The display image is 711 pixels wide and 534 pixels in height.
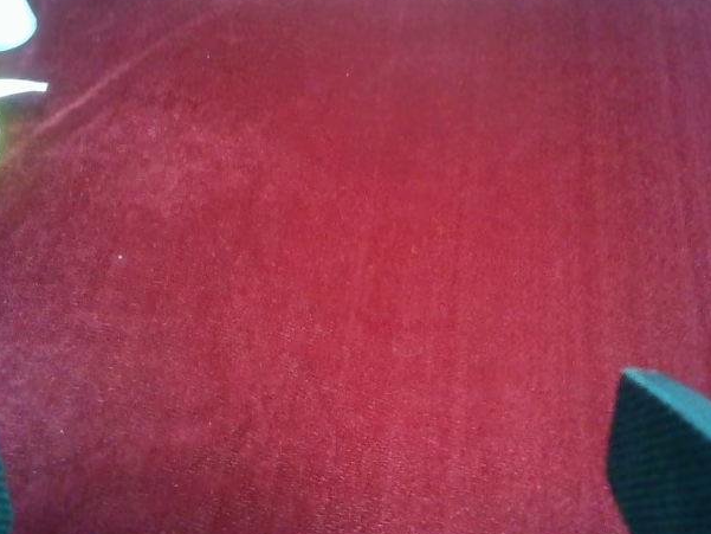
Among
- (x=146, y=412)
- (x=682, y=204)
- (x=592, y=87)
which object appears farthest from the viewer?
(x=592, y=87)

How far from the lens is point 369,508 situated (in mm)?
348

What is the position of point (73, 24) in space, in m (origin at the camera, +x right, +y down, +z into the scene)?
(-0.209, -0.180, 0.551)

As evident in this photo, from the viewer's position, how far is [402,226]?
437mm

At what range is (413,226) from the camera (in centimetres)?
43.6

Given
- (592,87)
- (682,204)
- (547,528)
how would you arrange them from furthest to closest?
(592,87) > (682,204) > (547,528)

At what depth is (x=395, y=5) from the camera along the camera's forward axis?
0.548 metres

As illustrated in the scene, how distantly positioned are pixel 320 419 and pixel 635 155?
0.260 metres

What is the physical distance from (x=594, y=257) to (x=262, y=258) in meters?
0.193

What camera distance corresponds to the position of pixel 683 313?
397 mm

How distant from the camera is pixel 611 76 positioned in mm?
499

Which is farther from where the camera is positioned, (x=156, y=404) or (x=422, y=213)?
(x=422, y=213)

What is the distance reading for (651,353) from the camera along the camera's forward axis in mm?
385

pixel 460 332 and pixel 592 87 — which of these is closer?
pixel 460 332

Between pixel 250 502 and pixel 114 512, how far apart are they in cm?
6.6

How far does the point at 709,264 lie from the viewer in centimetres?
41.4

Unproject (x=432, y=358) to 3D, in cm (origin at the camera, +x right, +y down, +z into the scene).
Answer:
(4.1, 4.9, 38.8)

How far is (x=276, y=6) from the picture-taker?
21.74 inches

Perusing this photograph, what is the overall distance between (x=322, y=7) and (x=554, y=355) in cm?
31.9

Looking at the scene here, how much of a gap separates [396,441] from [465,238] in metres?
0.131

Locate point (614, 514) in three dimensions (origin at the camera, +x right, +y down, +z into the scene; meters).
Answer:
(0.122, 0.116, 0.341)

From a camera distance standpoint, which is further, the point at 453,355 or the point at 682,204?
the point at 682,204

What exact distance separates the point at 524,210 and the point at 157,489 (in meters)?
0.259
